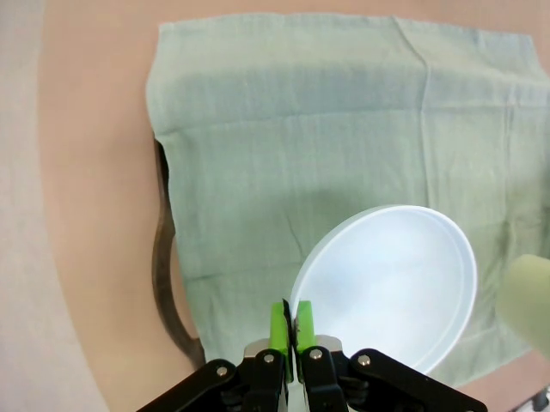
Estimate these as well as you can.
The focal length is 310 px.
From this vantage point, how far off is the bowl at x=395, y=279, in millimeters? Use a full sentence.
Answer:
In camera coordinates, the bowl at x=395, y=279 has a depth of 166 millimeters.
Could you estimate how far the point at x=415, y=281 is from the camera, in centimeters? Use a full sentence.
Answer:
The camera sees the point at x=415, y=281 at a depth of 16.7 centimeters.
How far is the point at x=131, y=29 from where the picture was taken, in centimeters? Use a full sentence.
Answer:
The point at x=131, y=29 sits 19.0 centimeters from the camera.
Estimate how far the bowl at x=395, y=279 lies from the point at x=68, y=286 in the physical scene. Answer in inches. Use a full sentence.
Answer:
The bowl at x=395, y=279 lies at a distance from the point at x=68, y=286 of about 9.3 inches.
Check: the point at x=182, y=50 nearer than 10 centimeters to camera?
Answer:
no
